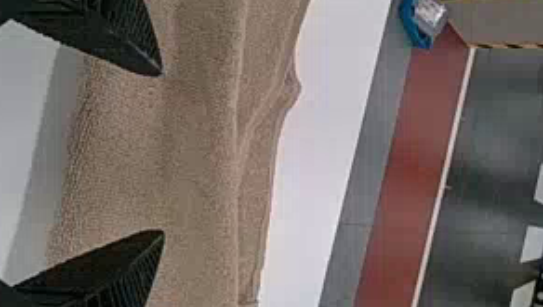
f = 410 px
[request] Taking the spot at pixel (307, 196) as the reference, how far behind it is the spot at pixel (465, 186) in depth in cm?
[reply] The spot at pixel (465, 186) is 279.7 centimetres farther back.
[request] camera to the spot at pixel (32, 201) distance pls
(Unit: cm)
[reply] I'd say 22.9 centimetres.
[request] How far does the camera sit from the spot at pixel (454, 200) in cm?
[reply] It's about 303.6 centimetres away.
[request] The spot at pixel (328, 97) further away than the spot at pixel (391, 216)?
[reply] no
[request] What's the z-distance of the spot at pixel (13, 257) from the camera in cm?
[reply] The camera is 22.7 centimetres from the spot at pixel (13, 257).
